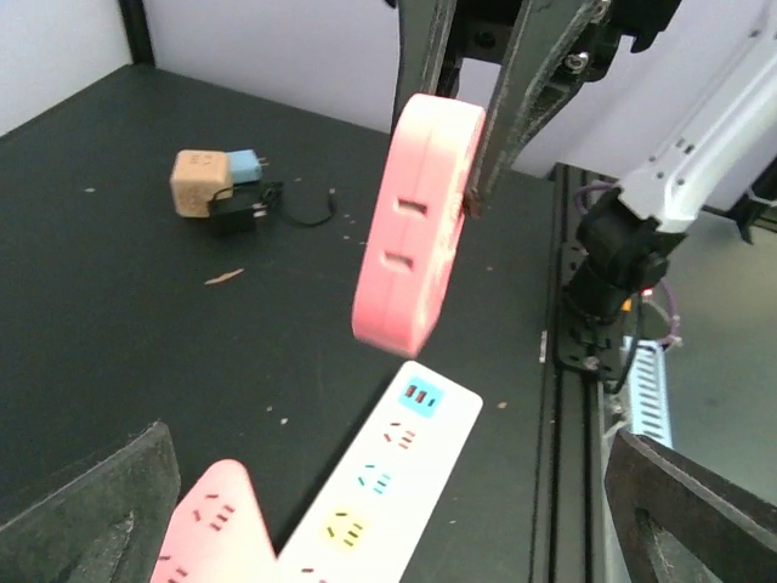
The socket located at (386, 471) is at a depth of 36.7 centimeters.
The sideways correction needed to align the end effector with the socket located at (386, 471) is 0.6 centimeters to the left.
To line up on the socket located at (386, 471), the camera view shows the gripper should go down.
